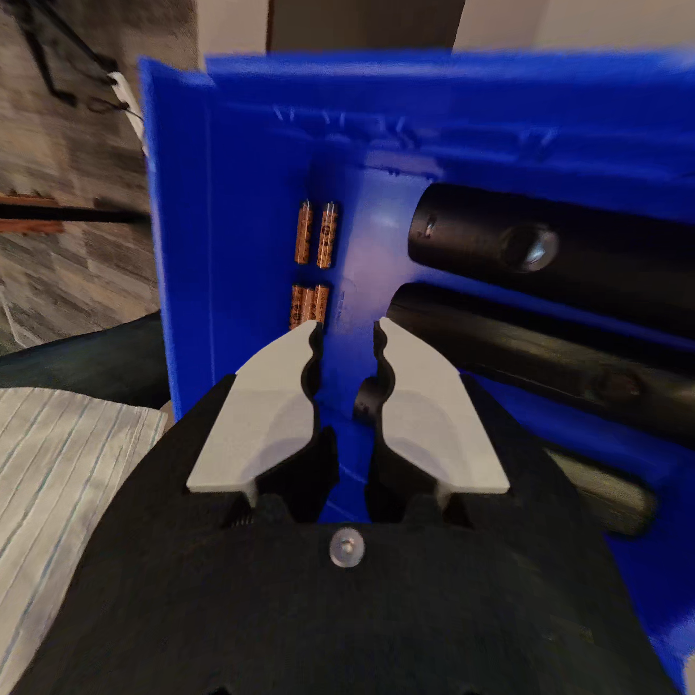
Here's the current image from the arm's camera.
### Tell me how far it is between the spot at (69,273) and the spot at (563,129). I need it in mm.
2733

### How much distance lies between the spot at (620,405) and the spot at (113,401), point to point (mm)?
513

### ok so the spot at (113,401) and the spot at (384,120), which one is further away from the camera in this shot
spot at (113,401)

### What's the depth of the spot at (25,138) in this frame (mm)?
1697

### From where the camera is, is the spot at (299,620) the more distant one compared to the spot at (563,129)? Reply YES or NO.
NO

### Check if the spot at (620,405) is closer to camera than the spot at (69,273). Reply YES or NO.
YES

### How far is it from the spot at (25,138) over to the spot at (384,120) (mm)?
2717

